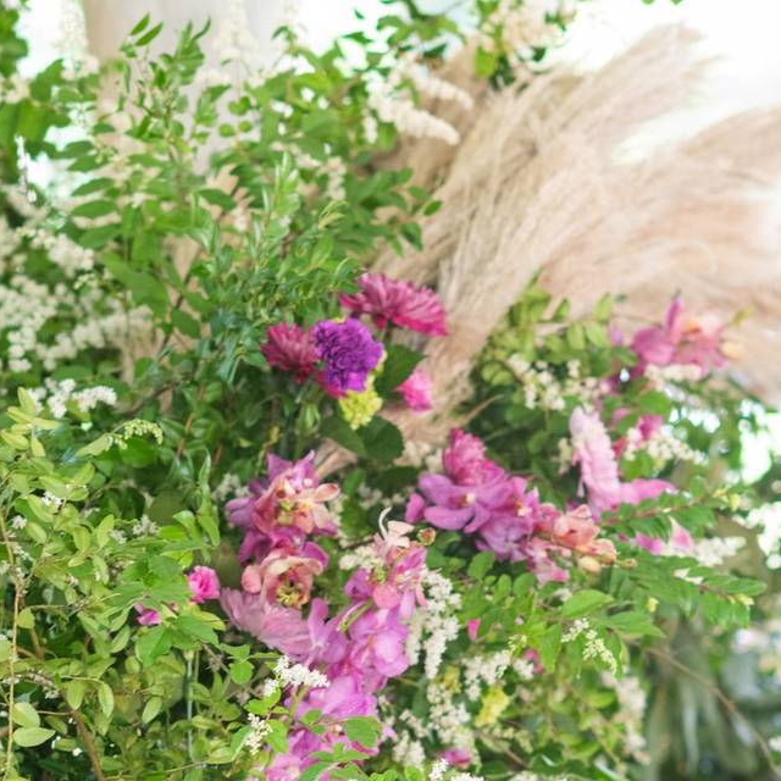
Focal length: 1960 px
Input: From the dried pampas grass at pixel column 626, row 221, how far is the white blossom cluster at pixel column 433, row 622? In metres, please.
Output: Looks like 0.50 m.
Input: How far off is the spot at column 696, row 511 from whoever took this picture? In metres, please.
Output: Approximately 1.53 m.
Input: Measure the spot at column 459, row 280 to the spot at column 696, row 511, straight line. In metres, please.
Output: Around 0.31 m.
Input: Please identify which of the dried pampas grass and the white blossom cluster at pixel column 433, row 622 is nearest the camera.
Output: The closer one is the white blossom cluster.
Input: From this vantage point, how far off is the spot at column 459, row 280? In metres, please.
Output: Maybe 1.71 m.
